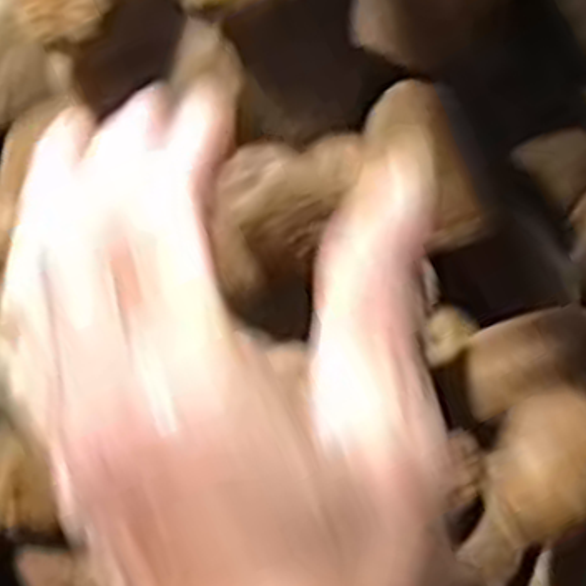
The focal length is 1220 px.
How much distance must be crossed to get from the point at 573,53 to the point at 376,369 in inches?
14.99

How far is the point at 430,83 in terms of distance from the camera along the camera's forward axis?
48.2 centimetres

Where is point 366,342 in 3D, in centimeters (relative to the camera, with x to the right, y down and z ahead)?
(1.6, 1.1, 26.9)

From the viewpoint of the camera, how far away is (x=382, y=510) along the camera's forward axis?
25.8cm

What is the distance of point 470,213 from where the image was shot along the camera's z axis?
48.5 cm

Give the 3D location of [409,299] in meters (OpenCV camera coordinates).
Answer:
(0.026, 0.001, 0.272)

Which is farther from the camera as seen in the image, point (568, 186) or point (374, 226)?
point (568, 186)

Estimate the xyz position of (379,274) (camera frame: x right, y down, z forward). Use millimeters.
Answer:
(19, -4, 272)

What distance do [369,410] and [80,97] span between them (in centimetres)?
25.7

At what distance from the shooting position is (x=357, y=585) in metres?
0.253

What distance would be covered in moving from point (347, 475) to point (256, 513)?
0.88 inches

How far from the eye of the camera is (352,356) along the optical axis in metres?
0.269

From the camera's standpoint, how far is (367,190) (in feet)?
0.905

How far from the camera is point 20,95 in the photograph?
0.486m

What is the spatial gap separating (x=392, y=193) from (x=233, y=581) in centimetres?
9.1

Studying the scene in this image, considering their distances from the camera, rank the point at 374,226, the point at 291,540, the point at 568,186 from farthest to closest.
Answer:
1. the point at 568,186
2. the point at 374,226
3. the point at 291,540

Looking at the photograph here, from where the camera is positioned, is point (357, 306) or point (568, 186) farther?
point (568, 186)

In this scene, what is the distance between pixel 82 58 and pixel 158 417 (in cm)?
25.2

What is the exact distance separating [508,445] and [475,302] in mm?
107

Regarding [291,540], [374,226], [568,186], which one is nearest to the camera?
[291,540]

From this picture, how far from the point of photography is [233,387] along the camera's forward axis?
0.252 m

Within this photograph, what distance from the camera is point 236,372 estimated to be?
0.253 m
